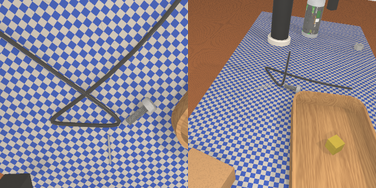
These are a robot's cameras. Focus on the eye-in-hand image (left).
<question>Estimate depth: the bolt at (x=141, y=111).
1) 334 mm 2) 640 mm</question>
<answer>1</answer>
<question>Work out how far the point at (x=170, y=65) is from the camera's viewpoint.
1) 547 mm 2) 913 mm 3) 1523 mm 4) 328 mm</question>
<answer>4</answer>
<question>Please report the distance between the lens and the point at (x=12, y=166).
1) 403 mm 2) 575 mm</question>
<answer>1</answer>
